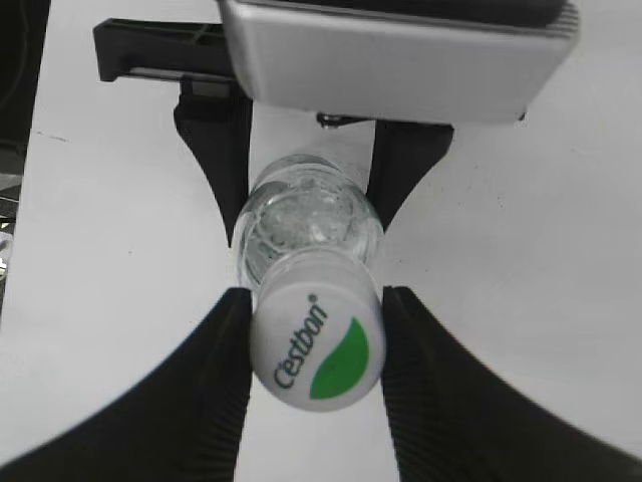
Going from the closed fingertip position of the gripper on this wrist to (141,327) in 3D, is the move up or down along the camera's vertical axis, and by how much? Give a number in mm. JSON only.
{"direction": "down", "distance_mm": 36}

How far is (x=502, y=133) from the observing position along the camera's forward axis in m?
0.283

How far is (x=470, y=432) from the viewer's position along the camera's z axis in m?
0.065

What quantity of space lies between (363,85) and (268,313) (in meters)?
0.052

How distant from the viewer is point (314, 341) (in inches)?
4.07

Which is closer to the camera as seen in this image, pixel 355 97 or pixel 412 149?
pixel 355 97

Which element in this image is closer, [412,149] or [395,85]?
[395,85]

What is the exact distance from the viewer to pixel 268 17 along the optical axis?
0.092 metres

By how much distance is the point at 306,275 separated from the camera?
10.6 centimetres

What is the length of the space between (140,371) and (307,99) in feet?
0.803

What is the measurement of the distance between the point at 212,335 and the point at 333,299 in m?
0.025

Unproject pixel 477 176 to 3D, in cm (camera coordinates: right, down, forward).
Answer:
(9.0, -2.7, 28.7)

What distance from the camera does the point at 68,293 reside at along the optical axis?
0.282 metres

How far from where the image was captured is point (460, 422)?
0.067 metres

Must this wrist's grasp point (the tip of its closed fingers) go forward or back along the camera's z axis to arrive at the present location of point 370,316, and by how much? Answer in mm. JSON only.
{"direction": "back", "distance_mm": 18}

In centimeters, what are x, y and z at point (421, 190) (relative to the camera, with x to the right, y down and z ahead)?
(5.7, -1.9, 28.7)

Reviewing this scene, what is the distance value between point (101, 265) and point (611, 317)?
30.9 cm

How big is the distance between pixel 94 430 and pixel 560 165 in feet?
0.937

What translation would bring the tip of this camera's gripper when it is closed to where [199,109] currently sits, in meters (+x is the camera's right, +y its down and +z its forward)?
(-0.044, -0.066, 0.058)

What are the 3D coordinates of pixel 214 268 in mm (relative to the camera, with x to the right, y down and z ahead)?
(-64, 27, 286)

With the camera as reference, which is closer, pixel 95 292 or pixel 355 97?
pixel 355 97

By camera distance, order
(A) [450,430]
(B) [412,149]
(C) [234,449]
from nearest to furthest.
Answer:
(A) [450,430]
(C) [234,449]
(B) [412,149]

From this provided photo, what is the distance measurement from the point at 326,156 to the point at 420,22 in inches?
7.37

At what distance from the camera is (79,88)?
10.28 inches

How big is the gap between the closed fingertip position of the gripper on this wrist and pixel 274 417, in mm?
213

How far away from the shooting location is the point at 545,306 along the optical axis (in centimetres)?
30.6

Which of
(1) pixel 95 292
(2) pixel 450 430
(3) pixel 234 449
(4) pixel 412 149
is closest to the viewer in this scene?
(2) pixel 450 430
